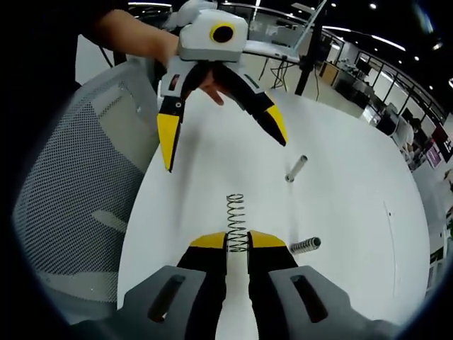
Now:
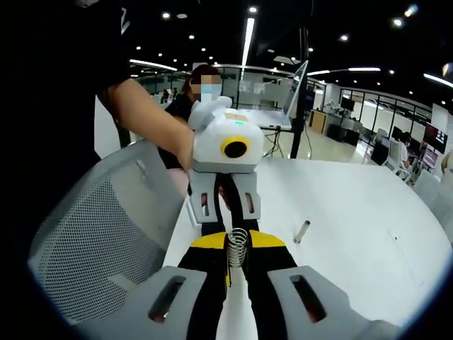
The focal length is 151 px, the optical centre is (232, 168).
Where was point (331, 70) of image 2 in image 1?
[353, 30]
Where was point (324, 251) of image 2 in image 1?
[317, 197]
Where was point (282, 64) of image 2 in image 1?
[300, 11]
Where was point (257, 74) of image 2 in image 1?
[271, 16]
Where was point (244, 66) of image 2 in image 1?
[257, 7]
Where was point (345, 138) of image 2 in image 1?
[354, 98]
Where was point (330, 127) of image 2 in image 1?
[341, 83]
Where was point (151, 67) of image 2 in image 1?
[153, 7]
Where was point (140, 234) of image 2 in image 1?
[120, 157]
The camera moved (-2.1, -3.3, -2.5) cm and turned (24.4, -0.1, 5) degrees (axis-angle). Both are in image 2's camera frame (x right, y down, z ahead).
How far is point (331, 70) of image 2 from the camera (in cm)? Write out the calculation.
In image 1: (353, 30)
Lens distortion: too large to triangulate
Estimated depth ≈ 387.3 cm
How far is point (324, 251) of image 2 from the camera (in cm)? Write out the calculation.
In image 1: (317, 197)
Lens distortion: too large to triangulate
Estimated depth ≈ 22.7 cm
